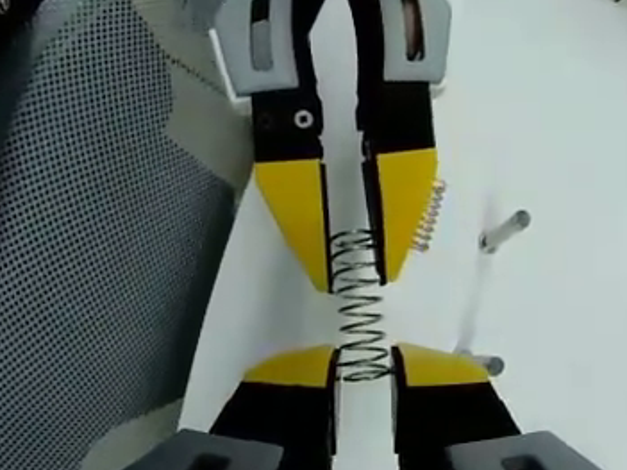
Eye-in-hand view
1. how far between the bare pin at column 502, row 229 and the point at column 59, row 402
297 mm.
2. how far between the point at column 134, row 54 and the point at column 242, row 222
140 mm.
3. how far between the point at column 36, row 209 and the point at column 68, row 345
83 mm.
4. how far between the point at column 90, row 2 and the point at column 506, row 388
360 mm.
